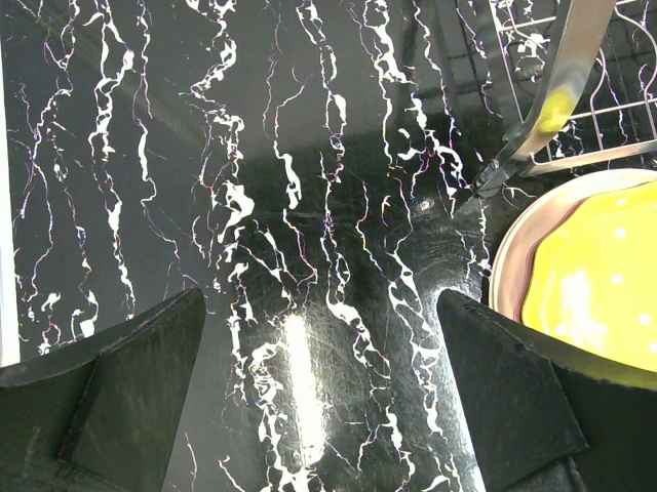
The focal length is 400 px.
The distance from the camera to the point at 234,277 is 37cm.
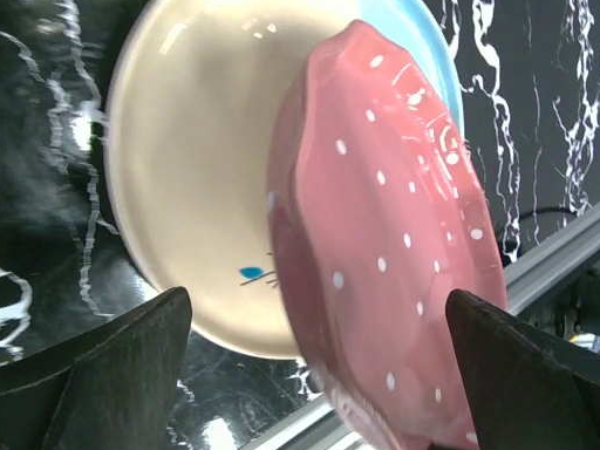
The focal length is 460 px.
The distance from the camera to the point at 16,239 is 19cm.
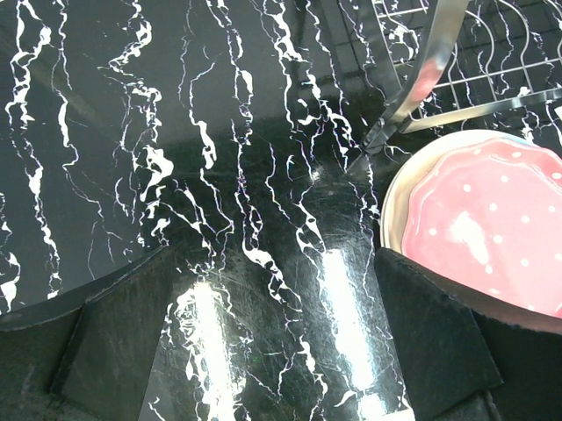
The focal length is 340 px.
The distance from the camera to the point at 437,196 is 32cm.
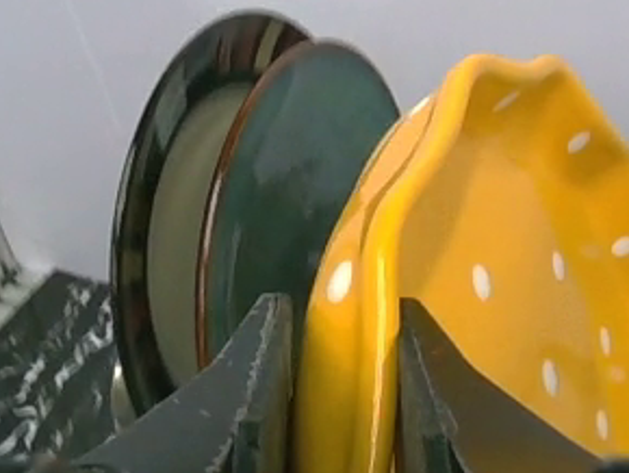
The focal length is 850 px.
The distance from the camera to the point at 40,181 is 94cm.
